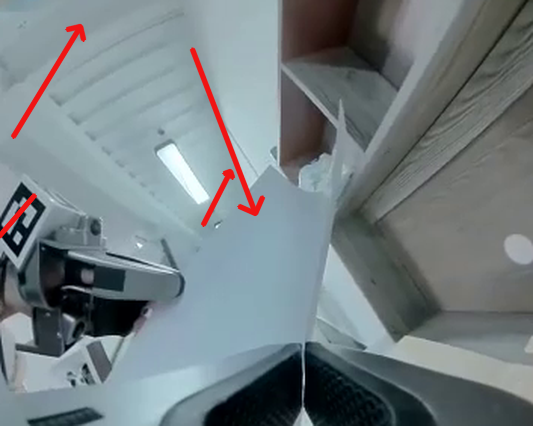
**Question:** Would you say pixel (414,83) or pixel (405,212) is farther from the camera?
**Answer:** Pixel (405,212)

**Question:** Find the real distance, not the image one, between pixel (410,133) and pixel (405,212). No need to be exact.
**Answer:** Roughly 226 mm

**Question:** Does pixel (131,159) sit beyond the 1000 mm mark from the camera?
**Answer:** Yes

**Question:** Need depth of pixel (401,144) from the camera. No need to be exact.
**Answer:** Roughly 261 mm

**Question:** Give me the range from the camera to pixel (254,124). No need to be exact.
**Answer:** Roughly 1206 mm

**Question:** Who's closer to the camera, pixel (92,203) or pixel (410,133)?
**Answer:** Pixel (410,133)

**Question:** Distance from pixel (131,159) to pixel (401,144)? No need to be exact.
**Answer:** Roughly 2710 mm

